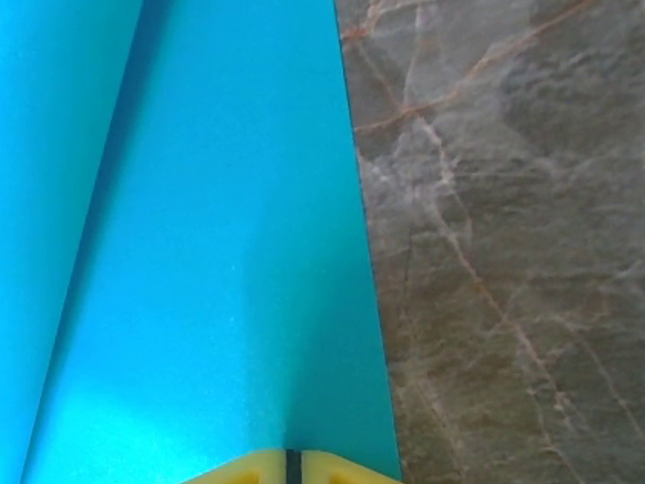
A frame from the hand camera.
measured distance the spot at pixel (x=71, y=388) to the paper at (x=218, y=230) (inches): 2.0
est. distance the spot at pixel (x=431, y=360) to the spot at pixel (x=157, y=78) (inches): 2.0
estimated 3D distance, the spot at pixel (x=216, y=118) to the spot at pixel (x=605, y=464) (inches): 2.5
